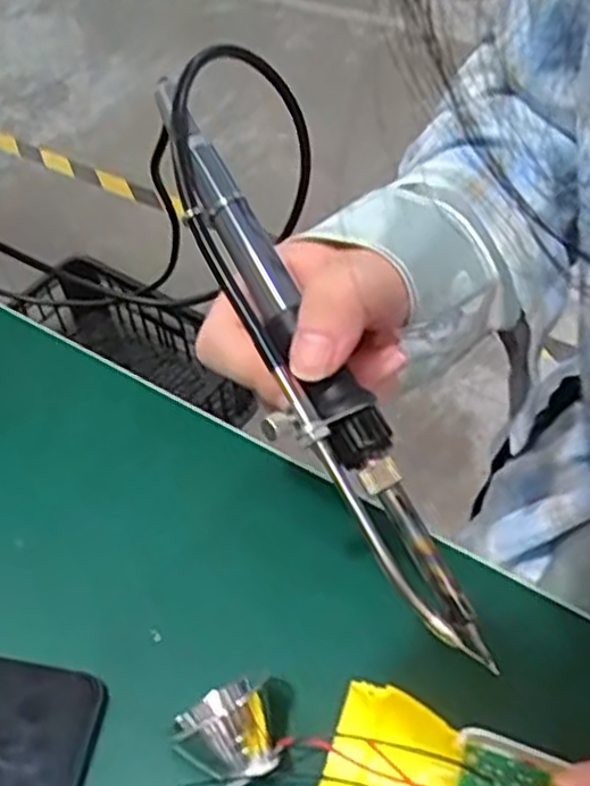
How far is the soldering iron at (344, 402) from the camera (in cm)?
26.4
